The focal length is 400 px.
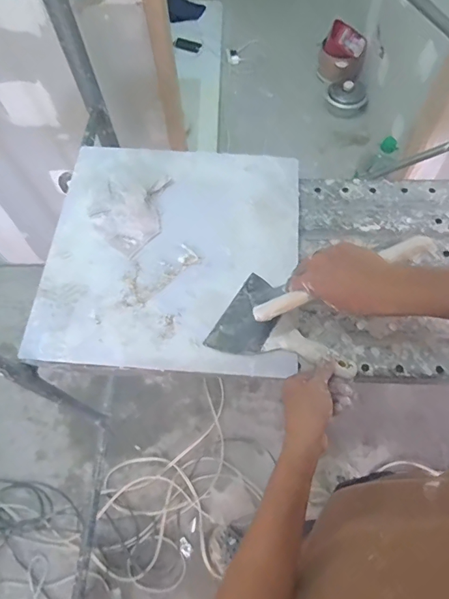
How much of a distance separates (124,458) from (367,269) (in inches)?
49.79

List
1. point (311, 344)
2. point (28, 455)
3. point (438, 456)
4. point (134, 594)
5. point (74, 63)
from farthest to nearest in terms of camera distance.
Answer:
point (28, 455) → point (438, 456) → point (134, 594) → point (74, 63) → point (311, 344)

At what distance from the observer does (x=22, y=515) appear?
1378mm

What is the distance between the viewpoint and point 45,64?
0.928 meters

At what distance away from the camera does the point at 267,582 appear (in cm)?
40.8

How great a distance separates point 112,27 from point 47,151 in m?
0.458

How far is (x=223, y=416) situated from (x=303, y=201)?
97.6cm

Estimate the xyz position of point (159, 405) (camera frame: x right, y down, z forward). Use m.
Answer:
(-0.243, 0.396, 1.506)

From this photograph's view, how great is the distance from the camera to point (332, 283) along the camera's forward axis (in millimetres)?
492

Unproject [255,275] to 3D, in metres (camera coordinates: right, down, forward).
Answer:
(0.050, -0.039, 0.657)

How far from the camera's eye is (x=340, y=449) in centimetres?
139.5

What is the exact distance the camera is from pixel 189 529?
133.1cm

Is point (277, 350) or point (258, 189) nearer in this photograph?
point (277, 350)

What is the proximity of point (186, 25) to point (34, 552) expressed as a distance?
2.479 meters

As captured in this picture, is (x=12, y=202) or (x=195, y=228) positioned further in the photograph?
(x=12, y=202)

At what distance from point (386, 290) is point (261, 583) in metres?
0.336

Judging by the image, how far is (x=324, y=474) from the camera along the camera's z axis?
1.385 m

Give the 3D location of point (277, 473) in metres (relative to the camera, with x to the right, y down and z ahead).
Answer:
(0.061, 0.201, 0.466)

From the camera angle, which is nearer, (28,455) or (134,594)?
(134,594)

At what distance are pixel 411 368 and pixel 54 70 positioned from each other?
3.240 ft

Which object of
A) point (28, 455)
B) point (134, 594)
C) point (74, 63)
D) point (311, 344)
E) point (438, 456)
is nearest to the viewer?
point (311, 344)

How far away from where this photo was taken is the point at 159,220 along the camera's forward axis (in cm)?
69.3

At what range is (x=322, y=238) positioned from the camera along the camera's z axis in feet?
2.276
